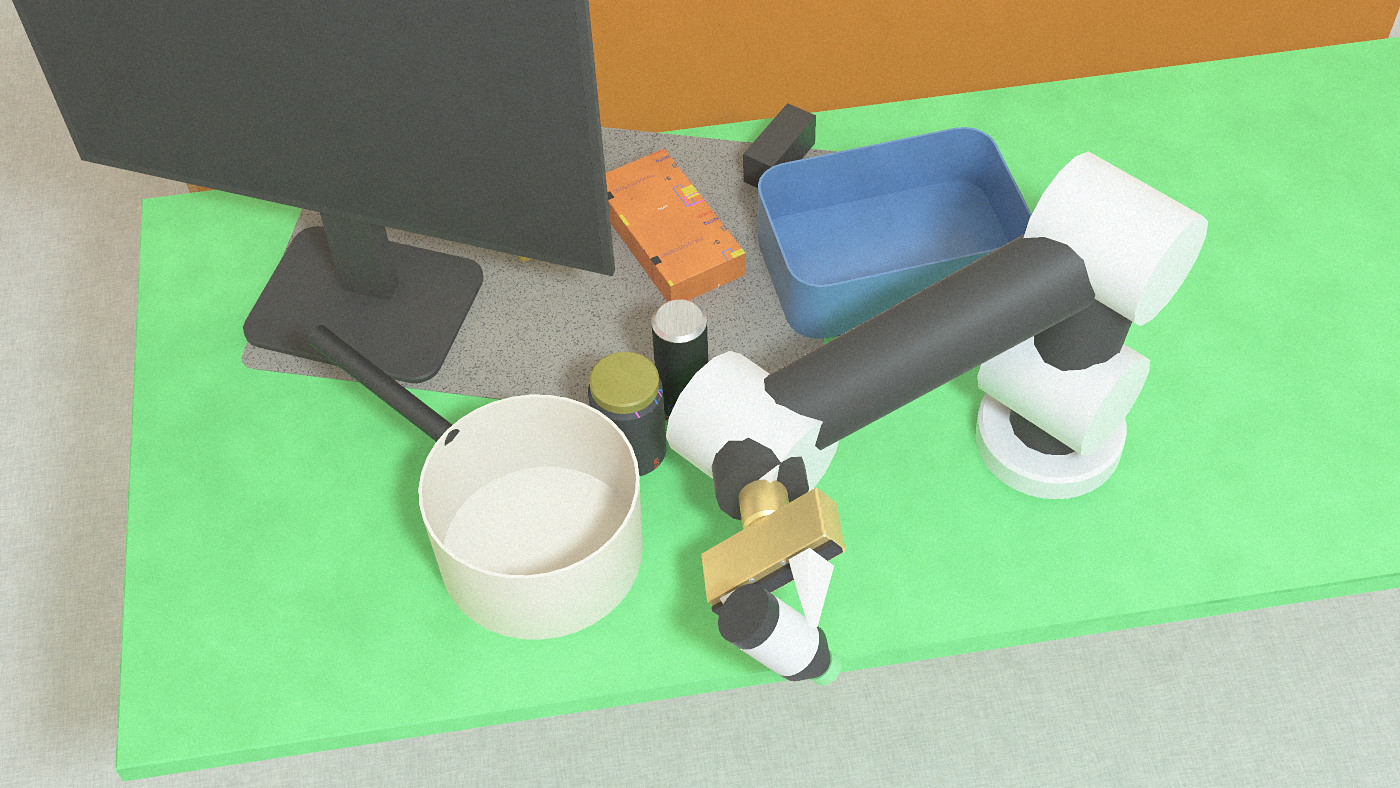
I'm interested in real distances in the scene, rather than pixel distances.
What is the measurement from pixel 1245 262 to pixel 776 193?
0.504 m

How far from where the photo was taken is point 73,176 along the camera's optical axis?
3.081 m

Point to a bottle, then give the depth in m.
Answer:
(777, 636), 1.434 m

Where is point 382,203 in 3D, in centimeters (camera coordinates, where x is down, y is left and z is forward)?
(-18.5, 30.9, 173.0)

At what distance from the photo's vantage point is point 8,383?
2.812 meters

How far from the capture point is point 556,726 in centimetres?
243.1

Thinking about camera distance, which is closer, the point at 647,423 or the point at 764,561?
the point at 764,561

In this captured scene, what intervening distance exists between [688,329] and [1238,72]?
0.805 meters

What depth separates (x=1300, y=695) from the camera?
7.970 feet

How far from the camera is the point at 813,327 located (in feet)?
6.000

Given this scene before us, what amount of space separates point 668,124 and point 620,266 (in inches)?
22.02

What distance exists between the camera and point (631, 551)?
1.628 m

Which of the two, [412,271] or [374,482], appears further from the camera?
[412,271]

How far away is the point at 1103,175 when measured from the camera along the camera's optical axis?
1.536 meters

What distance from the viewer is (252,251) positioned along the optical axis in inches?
76.28

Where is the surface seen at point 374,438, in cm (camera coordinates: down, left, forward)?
(4.5, 32.7, 178.3)

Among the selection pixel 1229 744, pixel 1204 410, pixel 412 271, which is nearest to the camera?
pixel 1204 410

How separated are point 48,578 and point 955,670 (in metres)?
1.317

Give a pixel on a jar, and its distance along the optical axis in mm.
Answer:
(632, 404), 1650 mm
